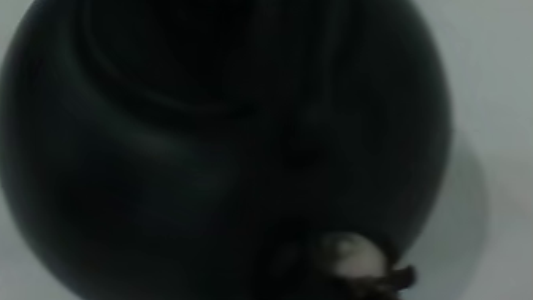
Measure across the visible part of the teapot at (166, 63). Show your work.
Physical size ≈ 11.5 cm
Edge pixels: (3, 65), (439, 60)
Size in pixels = √((439 − 3)² + (65 − 60)²) = 436 px
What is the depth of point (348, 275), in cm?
20.5
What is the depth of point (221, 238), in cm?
21.9
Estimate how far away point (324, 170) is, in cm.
22.0
